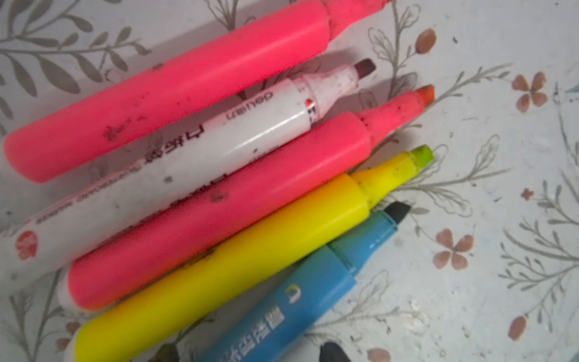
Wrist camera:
Prompt: Judge whether the surface at (476,218) lies more than 20 centimeters away from the camera.
Response: no

Prompt: Judge whether the surface at (473,76) lies more than 6 centimeters away from the camera.
Response: yes

Prompt: Judge whether the surface at (501,192) lies more than 20 centimeters away from the camera.
Response: no

Prompt: Judge whether the surface at (117,301) lies more than 4 centimeters away from the camera.
Response: yes

